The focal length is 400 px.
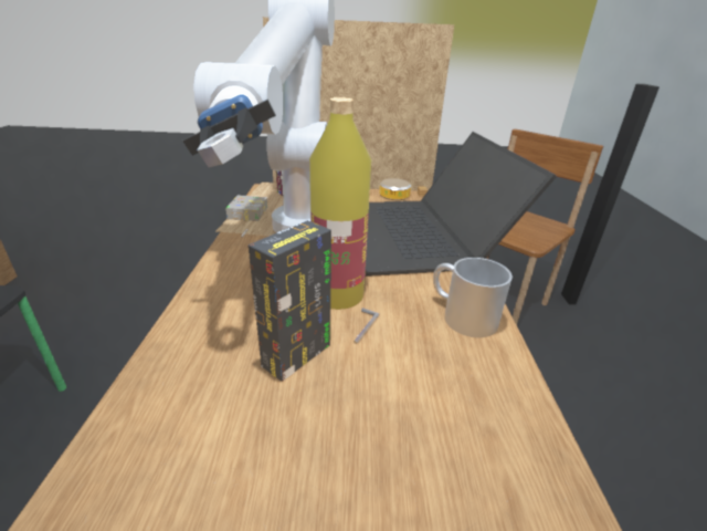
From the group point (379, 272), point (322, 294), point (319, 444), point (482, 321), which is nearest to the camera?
point (319, 444)

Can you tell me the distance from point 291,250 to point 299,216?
43.2 cm

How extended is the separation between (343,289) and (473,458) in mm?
301

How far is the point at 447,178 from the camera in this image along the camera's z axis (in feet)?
3.241

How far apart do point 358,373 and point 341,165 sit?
276 millimetres

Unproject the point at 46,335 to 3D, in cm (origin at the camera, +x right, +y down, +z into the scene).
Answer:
(-139.1, 31.8, 183.1)

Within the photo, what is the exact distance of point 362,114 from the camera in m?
1.345

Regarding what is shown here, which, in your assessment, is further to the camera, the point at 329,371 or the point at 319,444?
the point at 329,371

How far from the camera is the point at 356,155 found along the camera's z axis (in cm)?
54.1

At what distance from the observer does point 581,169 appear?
1.840 meters

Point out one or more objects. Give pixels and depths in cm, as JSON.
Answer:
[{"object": "bottle", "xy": [343, 200], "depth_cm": 55.9}, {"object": "box", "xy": [246, 208], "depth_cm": 92.5}, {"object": "laptop", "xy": [455, 211], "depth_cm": 90.0}, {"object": "mug", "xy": [474, 300], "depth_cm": 57.4}]

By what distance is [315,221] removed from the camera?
59.3 centimetres

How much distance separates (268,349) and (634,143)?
1.931 m

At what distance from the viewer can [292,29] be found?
690 mm

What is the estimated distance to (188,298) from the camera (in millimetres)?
665

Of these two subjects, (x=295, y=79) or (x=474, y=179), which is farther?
(x=474, y=179)

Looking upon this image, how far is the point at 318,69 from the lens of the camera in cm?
77.8

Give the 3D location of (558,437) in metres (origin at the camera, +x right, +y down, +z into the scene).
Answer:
(0.233, 0.195, 0.459)
